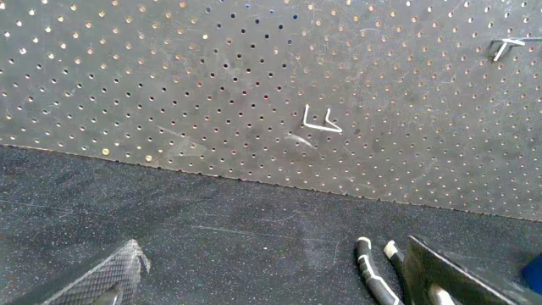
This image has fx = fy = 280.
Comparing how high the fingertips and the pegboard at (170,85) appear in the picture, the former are lower.
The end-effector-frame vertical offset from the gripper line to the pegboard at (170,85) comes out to 0.4 centimeters up.
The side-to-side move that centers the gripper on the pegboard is 12.3 centimeters left.
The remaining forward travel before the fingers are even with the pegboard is 23.6 centimeters.
